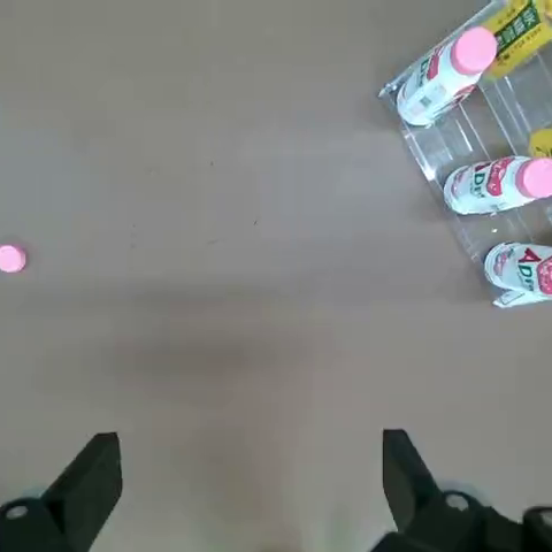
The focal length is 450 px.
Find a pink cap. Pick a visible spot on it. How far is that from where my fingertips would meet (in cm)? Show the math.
Where the fingertips would meet: at (255, 434), depth ≈ 15.6 cm
Pink cap: at (476, 46), depth ≈ 41.9 cm
Ahead = object depth − fingertip depth = 41.9 − 15.6 = 26.3 cm
Right of the fingertips ≈ 19.5 cm
Down from the fingertips ≈ -27.4 cm
Total distance = √(ahead² + right² + down²) = √(26.3² + 19.5² + (-27.4)²) = 42.7 cm
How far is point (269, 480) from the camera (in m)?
0.694
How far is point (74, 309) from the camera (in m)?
0.665
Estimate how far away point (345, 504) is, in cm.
69.6
